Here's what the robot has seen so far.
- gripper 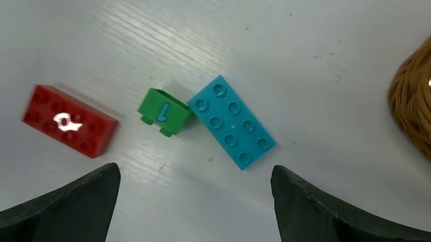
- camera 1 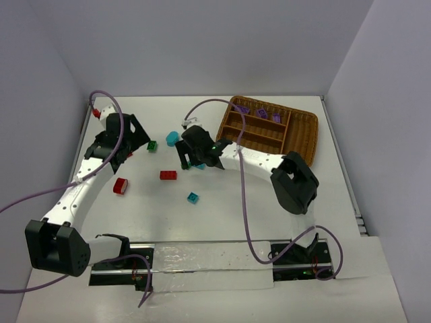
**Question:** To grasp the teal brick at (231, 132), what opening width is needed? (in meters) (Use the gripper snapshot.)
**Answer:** 0.030 m

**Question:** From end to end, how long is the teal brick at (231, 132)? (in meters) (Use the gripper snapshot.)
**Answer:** 0.063 m

